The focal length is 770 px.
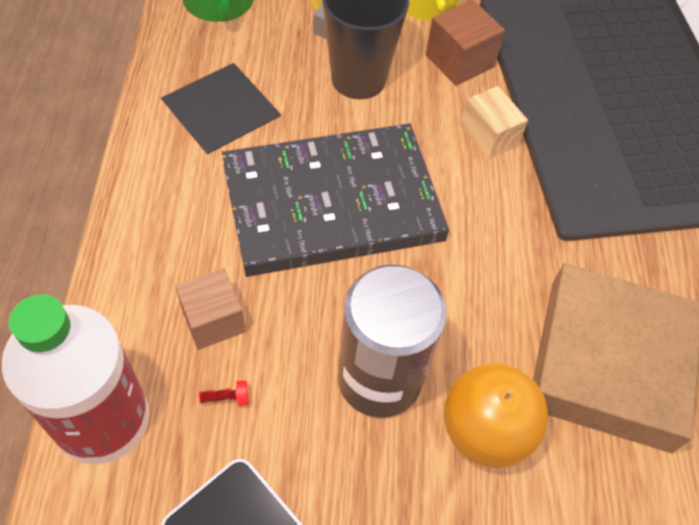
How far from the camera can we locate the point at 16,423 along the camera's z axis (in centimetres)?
130.1

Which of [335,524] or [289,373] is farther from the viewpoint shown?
[289,373]

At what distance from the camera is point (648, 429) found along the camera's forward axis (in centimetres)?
55.8

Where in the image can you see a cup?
[362, 46]

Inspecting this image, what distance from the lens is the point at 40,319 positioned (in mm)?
431

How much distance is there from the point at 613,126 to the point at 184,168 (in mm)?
402

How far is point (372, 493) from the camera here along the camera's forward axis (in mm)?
553

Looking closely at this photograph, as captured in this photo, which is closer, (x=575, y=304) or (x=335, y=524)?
(x=335, y=524)

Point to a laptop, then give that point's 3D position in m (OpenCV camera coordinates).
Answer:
(665,109), at (0.305, -0.147, 0.743)

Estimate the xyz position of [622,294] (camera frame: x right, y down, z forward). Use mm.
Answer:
(215, 25, 608)

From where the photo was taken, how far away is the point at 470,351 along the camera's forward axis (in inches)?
24.19

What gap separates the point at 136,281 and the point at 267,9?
13.34 inches

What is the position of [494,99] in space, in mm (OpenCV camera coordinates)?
(132, -148, 703)

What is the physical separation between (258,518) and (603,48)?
0.566 meters

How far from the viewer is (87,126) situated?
163.7 centimetres

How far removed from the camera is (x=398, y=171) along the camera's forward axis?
26.77 inches

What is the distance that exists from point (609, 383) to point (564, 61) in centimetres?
35.5

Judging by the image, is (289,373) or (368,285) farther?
(289,373)

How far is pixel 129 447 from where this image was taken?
554 mm
